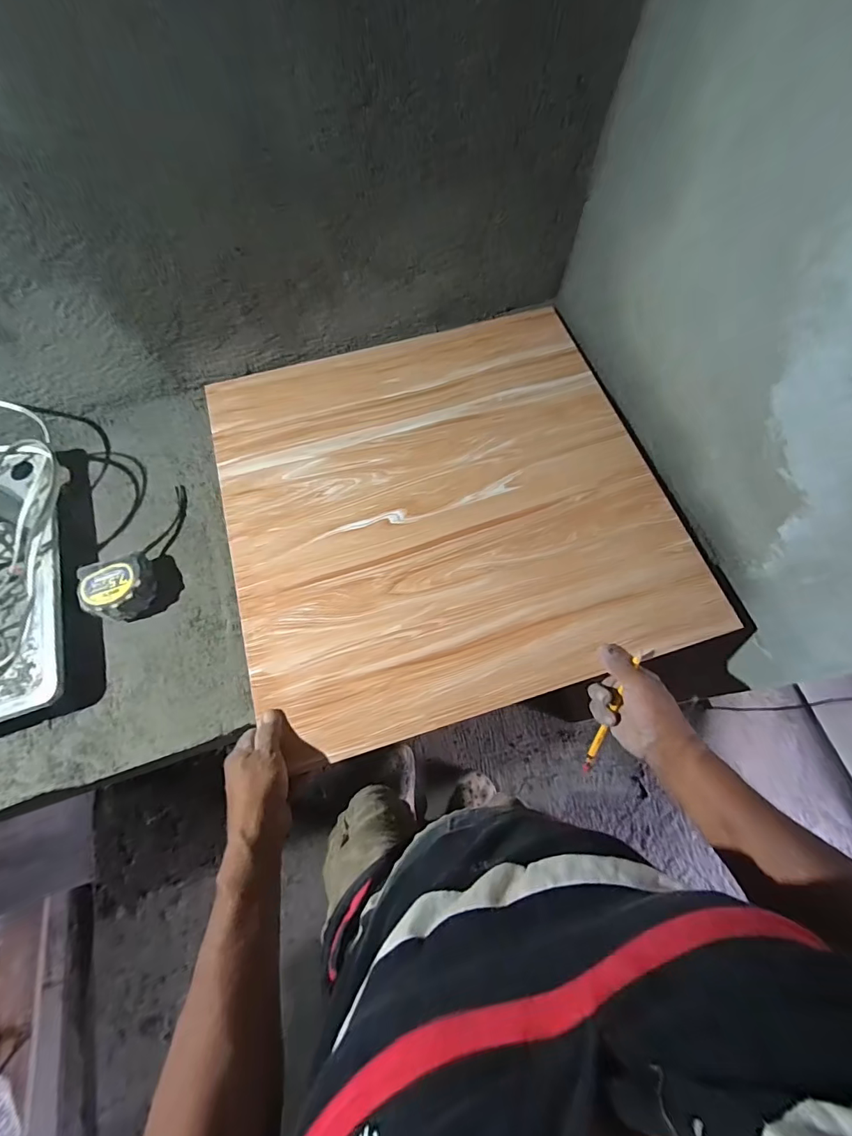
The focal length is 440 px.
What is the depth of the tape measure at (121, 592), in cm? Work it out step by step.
Endpoints: (77, 587), (157, 587)
Real size ≈ 10.6 cm
Size in pixels = 157 - 77 = 80 px
Depth = focal length * real size / size in pixels = 440 * 10.6 / 80 = 58.3 cm
